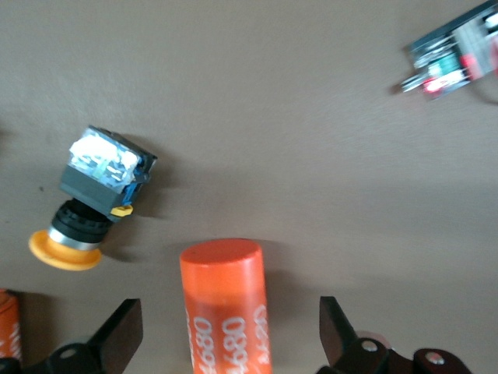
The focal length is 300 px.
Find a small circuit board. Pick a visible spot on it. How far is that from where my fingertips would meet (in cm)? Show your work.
Where the fingertips would meet: at (232, 304), depth ≈ 16.4 cm
Small circuit board: at (451, 67), depth ≈ 16.6 cm
Forward = object depth - fingertip depth = 16.6 - 16.4 = 0.2 cm
Right of the fingertips ≈ 12.2 cm
Down from the fingertips ≈ -13.0 cm
Total distance = sqrt(forward^2 + right^2 + down^2) = sqrt(0.2^2 + 12.2^2 + (-13.0)^2) = 17.8 cm
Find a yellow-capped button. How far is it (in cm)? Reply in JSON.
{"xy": [93, 195], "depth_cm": 16.5}
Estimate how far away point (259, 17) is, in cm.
17.5
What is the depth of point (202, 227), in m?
0.19
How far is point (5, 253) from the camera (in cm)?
20.1
